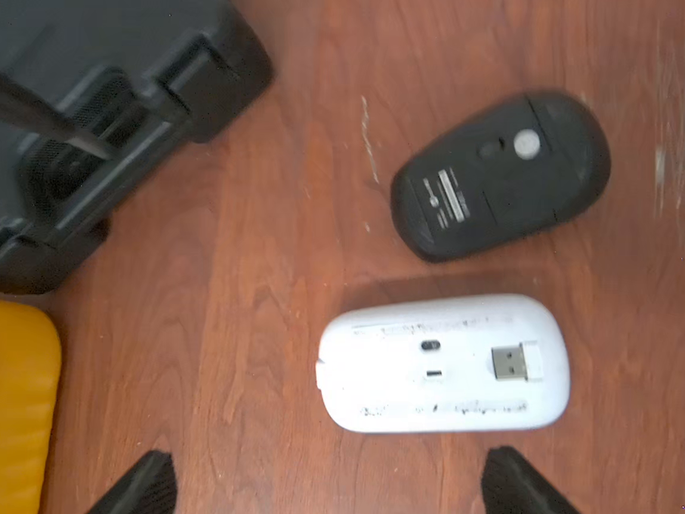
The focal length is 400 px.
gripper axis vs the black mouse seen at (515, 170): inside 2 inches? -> no
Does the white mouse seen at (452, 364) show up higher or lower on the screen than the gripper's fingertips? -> higher
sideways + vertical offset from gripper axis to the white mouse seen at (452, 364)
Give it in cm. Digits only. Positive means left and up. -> -5.4, -4.0
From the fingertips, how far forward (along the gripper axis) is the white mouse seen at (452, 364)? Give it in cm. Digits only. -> 8.0
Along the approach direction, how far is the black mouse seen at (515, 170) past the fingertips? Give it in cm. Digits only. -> 12.1
